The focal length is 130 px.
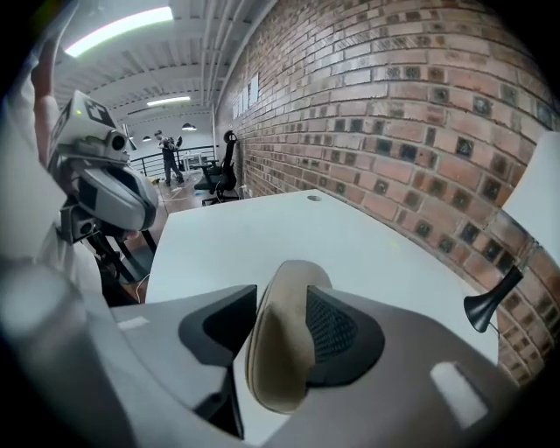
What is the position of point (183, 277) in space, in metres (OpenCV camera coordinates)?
(-0.164, 0.094, 0.183)

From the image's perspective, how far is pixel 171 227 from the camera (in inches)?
11.62

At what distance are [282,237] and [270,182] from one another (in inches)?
32.91

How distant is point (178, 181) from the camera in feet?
11.09

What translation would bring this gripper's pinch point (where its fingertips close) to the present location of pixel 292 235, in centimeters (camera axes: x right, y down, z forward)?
(3.3, -2.1, 19.4)

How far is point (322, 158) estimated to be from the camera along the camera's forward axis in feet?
1.76

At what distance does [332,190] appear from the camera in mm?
531

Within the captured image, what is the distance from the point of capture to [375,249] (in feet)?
0.88

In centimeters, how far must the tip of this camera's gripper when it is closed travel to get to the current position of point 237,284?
11.0

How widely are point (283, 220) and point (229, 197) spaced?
196.6 centimetres

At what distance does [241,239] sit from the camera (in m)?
0.28

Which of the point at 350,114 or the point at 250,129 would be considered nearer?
the point at 350,114

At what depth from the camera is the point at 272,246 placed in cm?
26.8

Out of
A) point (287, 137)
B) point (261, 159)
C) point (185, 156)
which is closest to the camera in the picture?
point (287, 137)

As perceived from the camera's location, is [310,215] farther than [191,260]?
Yes

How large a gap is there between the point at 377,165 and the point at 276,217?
0.35 meters

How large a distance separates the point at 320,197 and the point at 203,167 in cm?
165.4

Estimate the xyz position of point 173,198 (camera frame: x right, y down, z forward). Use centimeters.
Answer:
(-236.2, -52.3, 241.9)

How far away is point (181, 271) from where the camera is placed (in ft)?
0.63

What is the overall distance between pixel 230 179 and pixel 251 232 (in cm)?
174.1

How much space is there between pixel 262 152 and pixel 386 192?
1.00m

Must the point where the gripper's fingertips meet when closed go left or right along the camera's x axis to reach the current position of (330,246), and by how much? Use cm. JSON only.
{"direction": "right", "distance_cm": 11.4}

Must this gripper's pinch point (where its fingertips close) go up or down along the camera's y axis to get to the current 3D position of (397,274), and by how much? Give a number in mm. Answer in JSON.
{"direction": "down", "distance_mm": 53}

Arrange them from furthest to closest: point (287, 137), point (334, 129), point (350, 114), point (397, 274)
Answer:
point (287, 137) > point (334, 129) > point (350, 114) > point (397, 274)

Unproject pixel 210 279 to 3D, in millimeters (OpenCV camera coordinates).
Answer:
(-114, 93, 190)

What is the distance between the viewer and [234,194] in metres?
2.25

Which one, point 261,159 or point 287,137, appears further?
point 261,159
